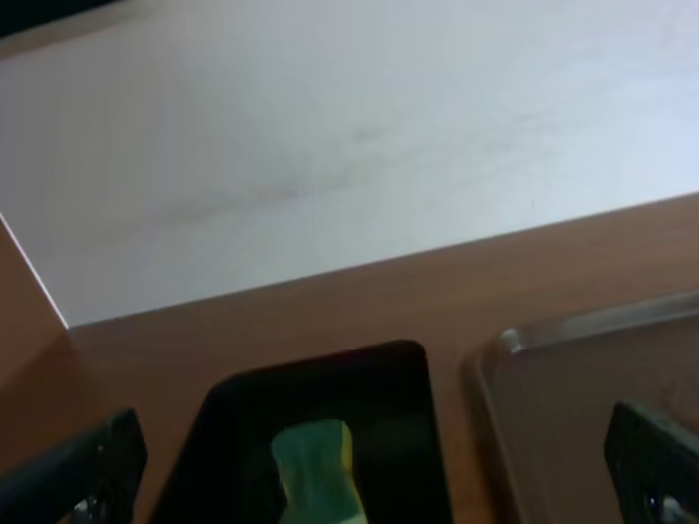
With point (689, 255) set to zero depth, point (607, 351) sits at -8.5 cm.
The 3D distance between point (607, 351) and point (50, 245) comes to 71.4 cm.
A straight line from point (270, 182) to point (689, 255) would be 48.3 cm long.
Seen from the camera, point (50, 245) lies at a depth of 69.0 cm.
